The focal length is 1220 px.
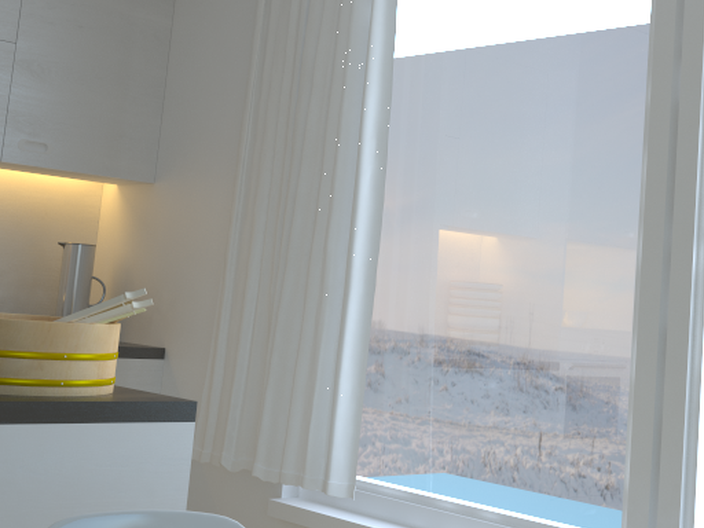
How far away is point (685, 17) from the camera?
116 inches

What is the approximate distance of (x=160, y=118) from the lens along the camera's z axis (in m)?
4.69

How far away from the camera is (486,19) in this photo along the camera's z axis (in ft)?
11.6

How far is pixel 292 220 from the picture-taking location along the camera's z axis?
3.85 metres

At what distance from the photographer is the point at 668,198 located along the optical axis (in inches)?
116

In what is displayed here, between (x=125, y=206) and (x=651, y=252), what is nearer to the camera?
(x=651, y=252)

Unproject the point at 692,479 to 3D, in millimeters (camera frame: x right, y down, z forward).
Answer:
(799, 505, 2858)

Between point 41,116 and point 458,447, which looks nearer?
point 458,447

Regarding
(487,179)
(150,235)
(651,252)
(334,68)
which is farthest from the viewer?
(150,235)

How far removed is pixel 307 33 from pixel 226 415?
1.26 meters

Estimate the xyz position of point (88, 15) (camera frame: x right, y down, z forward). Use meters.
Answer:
(-0.96, -0.91, 4.49)

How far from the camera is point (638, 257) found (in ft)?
9.91

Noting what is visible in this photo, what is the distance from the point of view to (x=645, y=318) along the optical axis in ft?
9.75

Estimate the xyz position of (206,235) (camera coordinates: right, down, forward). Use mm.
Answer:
(-508, -103, 4379)

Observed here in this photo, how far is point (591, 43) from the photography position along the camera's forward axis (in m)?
3.21

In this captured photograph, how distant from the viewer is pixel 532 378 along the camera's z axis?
3282 mm

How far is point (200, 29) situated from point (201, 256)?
0.86m

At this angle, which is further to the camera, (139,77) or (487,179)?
(139,77)

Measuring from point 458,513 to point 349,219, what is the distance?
0.92m

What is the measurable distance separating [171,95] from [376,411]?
1.60 meters

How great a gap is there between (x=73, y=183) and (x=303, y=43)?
1.40 m

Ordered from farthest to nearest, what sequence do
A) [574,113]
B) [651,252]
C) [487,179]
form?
1. [487,179]
2. [574,113]
3. [651,252]

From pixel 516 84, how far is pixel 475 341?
2.42 ft
